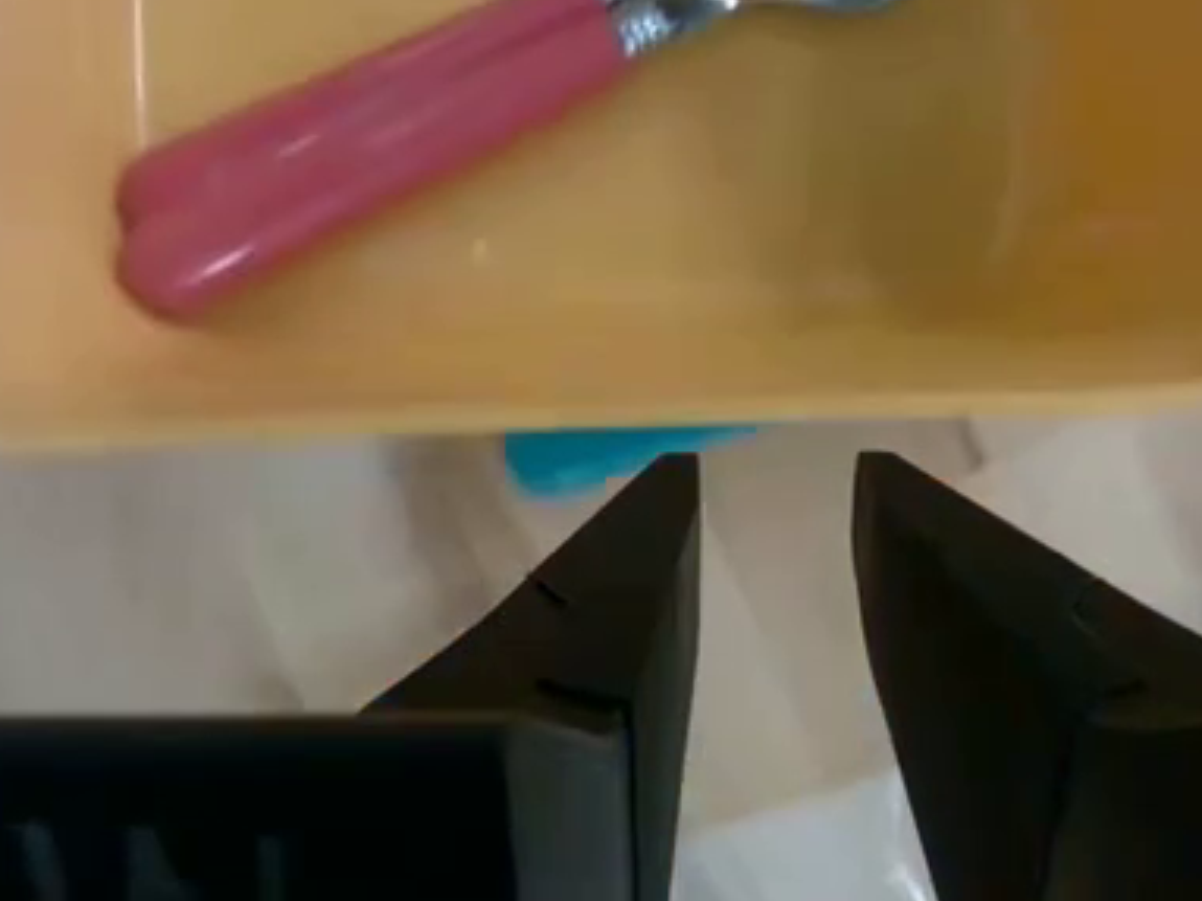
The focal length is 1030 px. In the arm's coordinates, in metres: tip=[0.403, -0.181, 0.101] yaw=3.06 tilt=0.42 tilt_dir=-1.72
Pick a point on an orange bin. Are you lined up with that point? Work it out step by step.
Orange bin: at (968, 202)
Going straight down, the gripper lands at: (742, 453)
Gap right in the picture ≈ 0.043 m
Gap up in the picture ≈ 0.049 m
Picture right, in the arm's axes = (cos(yaw), sin(yaw)) = (cos(3.06), sin(3.06)) = (-0.997, 0.082)
Picture up, in the arm's axes = (-sin(yaw), cos(yaw)) = (-0.082, -0.997)
Move = gap right * picture right + gap up * picture up = 0.043 * (-0.997, 0.082) + 0.049 * (-0.082, -0.997) = (-0.047, -0.045) m
New position = tip + move = (0.403, -0.181) + (-0.047, -0.045) = (0.356, -0.226) m
Length of the move = sqrt((-0.047)^2 + (-0.045)^2) = 0.065 m
Lined up (within 0.02 m)? 0.065 >= 0.02, so no
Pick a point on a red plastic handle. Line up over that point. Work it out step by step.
Red plastic handle: at (208, 161)
Going straight down, the gripper lands at: (742, 453)
Gap right in the picture ≈ -0.096 m
Gap up in the picture ≈ 0.052 m
Picture right, in the arm's axes = (cos(yaw), sin(yaw)) = (cos(3.06), sin(3.06)) = (-0.997, 0.082)
Picture up, in the arm's axes = (-sin(yaw), cos(yaw)) = (-0.082, -0.997)
Move = gap right * picture right + gap up * picture up = -0.096 * (-0.997, 0.082) + 0.052 * (-0.082, -0.997) = (0.091, -0.060) m
New position = tip + move = (0.403, -0.181) + (0.091, -0.060) = (0.494, -0.241) m
Length of the move = sqrt(0.091^2 + (-0.060)^2) = 0.109 m
Lined up already (within 0.02 m)? 0.109 >= 0.02, so no
